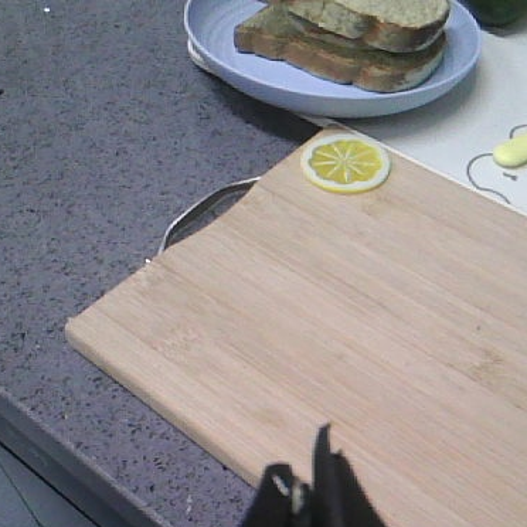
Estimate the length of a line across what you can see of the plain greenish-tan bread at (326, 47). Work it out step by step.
Actual size ≈ 15.2 cm
Opposite edges: (236, 32), (437, 67)
Size in pixels = √((437 - 236)² + (67 - 32)²) = 204 px
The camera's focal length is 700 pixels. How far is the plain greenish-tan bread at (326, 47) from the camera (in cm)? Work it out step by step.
Depth = focal length × actual size / size in pixels = 700 × 15.2 / 204 = 52.2 cm
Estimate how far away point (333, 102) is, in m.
0.458
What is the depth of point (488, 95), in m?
0.539
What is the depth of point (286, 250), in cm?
40.6
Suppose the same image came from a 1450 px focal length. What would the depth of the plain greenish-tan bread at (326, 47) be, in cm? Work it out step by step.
Depth = focal length × actual size / size in pixels = 1450 × 15.2 / 204 = 108.0 cm
